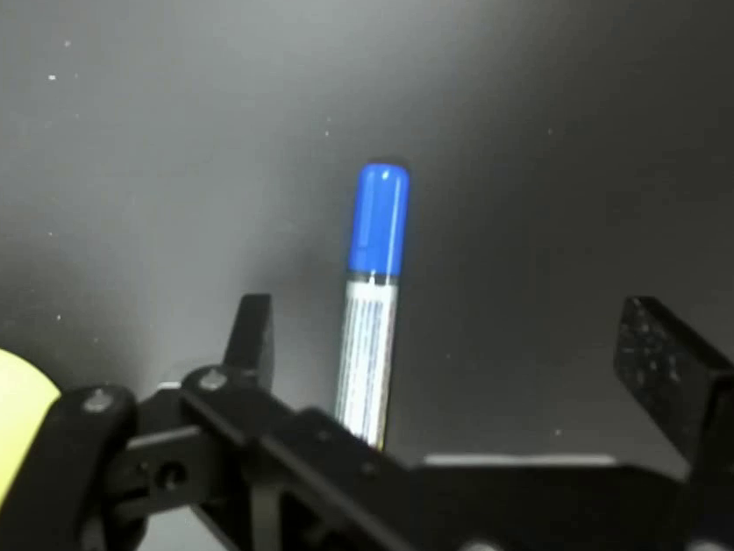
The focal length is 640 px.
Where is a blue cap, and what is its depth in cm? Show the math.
Position in the image: (385, 182)
Endpoints: (373, 273), (386, 164)
Apparent size = sqrt((386 - 373)**2 + (273 - 164)**2) = 110 px
Real size ~ 3.7 cm
Depth = focal length * real size / apparent size = 640 * 3.7 / 110 = 21.5 cm
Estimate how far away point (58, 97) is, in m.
0.226
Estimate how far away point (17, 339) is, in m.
0.230
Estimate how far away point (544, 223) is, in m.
0.226
